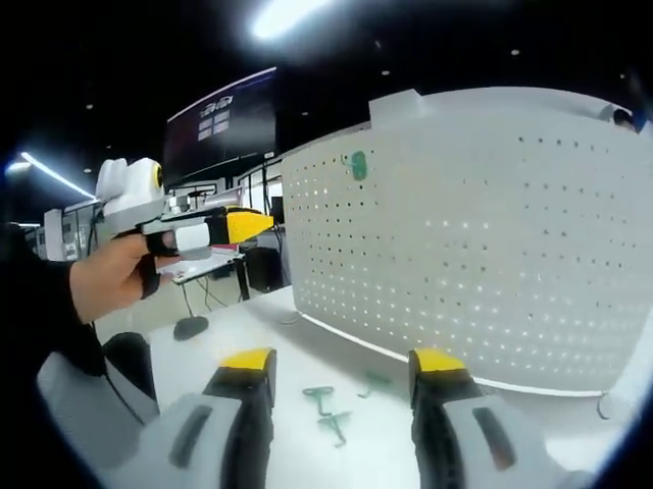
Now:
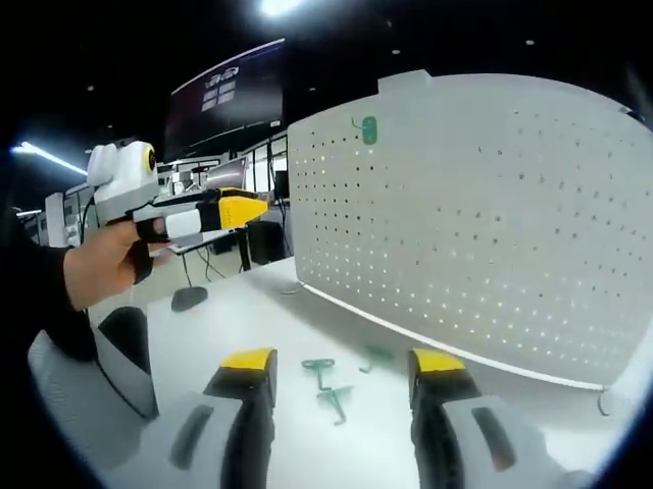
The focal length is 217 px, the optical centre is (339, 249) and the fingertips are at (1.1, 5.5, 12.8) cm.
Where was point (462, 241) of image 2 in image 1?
[451, 271]
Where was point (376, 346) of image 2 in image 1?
[374, 372]
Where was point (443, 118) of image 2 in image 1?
[430, 150]
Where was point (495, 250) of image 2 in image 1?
[483, 277]
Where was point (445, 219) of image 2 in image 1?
[434, 250]
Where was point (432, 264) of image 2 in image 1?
[423, 293]
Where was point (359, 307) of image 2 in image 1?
[358, 336]
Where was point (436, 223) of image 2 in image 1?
[425, 254]
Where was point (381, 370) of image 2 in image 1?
[379, 394]
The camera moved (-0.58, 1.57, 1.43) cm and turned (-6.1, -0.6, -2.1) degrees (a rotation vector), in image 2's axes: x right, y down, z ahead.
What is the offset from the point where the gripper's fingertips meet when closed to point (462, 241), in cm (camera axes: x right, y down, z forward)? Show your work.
In image 1: (451, 271)
Lens distortion: too large to triangulate
Estimated depth ~ 23.2 cm
Right of the camera ~ 14.9 cm
Down from the camera ~ -1.0 cm
Offset = (right, down, depth) - fingertips = (14.9, -1.0, 23.2) - (1.1, 5.5, 12.8) = (13.8, -6.5, 10.4) cm
Would the fingertips close on that exact spot? no
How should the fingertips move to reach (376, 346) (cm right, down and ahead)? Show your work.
In image 1: (374, 372)
Lens distortion: too large to triangulate
Estimated depth ~ 30.4 cm
Right of the camera ~ 5.6 cm
Down from the camera ~ 14.7 cm
Offset = (right, down, depth) - fingertips = (5.6, 14.7, 30.4) - (1.1, 5.5, 12.8) = (4.5, 9.2, 17.6) cm
Would the fingertips close on that exact spot? no
